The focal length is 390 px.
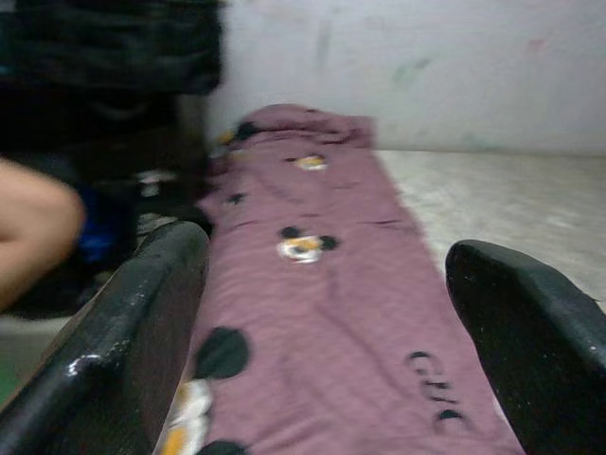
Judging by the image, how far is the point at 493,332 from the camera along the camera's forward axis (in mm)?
82

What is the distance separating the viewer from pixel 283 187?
3.368 ft

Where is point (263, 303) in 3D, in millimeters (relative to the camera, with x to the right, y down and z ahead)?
(-64, 131, 645)

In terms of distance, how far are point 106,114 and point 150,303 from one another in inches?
40.36

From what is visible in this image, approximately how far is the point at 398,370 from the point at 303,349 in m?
0.136

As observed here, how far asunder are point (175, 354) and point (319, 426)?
432 millimetres

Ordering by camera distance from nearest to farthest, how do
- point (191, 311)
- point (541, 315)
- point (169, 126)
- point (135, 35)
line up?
point (541, 315) < point (191, 311) < point (135, 35) < point (169, 126)

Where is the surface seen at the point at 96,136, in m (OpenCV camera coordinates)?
(-0.530, -0.228, 0.994)

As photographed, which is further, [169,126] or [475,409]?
[169,126]

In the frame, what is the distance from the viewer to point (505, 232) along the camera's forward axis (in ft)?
3.060

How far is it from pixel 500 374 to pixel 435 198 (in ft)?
3.510

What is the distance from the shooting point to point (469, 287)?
0.305 ft

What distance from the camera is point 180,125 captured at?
101.7 centimetres

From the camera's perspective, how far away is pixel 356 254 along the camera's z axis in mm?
779

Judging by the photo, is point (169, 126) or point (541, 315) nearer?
point (541, 315)

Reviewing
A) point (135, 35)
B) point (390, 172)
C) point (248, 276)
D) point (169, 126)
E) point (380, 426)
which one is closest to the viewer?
point (380, 426)

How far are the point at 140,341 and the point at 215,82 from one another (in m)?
1.039

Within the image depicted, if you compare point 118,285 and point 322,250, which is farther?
point 322,250

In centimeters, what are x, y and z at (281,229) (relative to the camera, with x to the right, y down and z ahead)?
(-4.5, 0.9, 85.6)

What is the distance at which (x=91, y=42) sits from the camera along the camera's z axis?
875mm

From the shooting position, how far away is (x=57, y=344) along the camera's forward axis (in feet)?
0.189

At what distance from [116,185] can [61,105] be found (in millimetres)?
235

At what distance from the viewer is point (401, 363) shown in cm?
53.8
